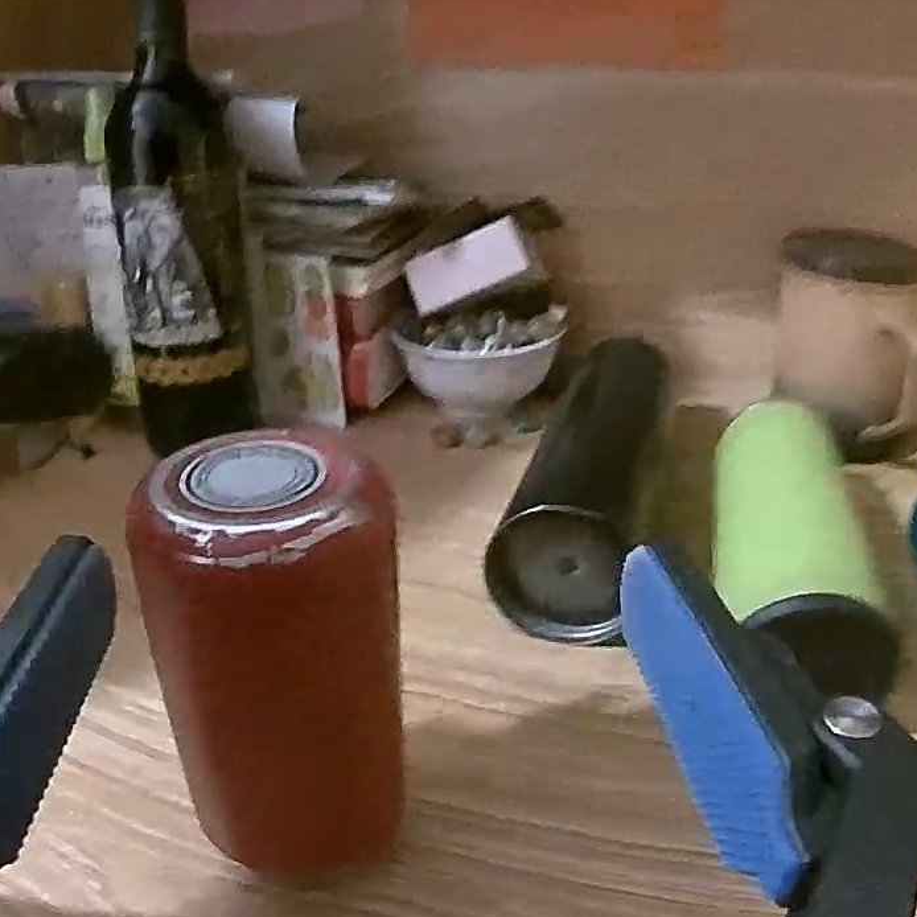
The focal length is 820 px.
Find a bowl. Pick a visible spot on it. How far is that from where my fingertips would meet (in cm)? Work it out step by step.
Where the fingertips would meet: pixel (368, 570), depth ≈ 12.9 cm
Bowl: pixel (471, 381), depth ≈ 47.5 cm
Forward = object depth - fingertip depth = 47.5 - 12.9 = 34.6 cm
Right of the fingertips ≈ 6.3 cm
Down from the fingertips ≈ -1.5 cm
Straight-line distance = √(forward² + right² + down²) = √(34.6² + 6.3² + (-1.5)²) = 35.2 cm
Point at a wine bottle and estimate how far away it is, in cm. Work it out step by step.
Location: (169, 148)
Edges: (113, 202), (239, 187)
Size in pixels = √((239 - 113)² + (202 - 187)²) = 127 px
Real size ≈ 6.9 cm
Depth = focal length · real size / size in pixels = 820 · 6.9 / 127 = 44.6 cm
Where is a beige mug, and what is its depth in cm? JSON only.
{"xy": [859, 352], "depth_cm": 37.4}
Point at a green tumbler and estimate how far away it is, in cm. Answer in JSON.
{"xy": [793, 572], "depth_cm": 22.6}
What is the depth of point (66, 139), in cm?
50.9
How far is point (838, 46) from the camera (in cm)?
40.9
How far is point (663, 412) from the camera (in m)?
0.383
